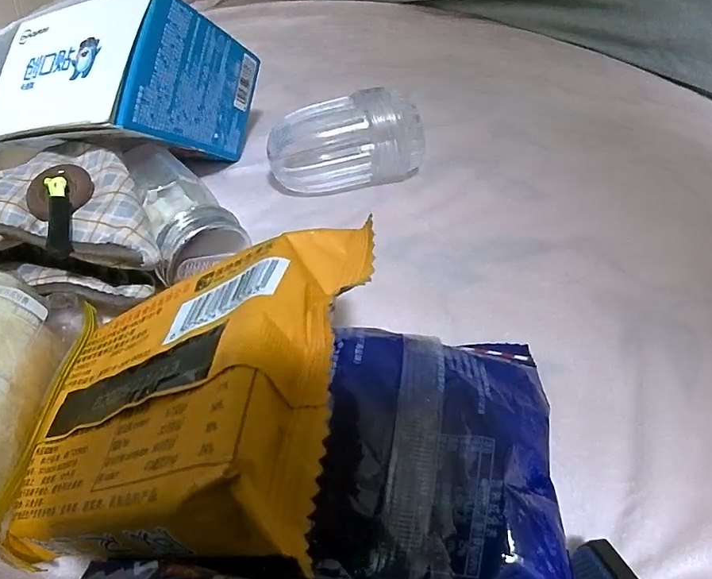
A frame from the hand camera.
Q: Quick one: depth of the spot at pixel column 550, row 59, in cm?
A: 39.2 cm
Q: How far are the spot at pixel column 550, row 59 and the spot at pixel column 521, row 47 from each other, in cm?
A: 4.0 cm
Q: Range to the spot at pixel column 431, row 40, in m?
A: 0.413 m
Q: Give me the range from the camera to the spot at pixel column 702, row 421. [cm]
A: 10.7 cm
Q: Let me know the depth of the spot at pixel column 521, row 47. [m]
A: 0.418 m
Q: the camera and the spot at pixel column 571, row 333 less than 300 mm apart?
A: Yes
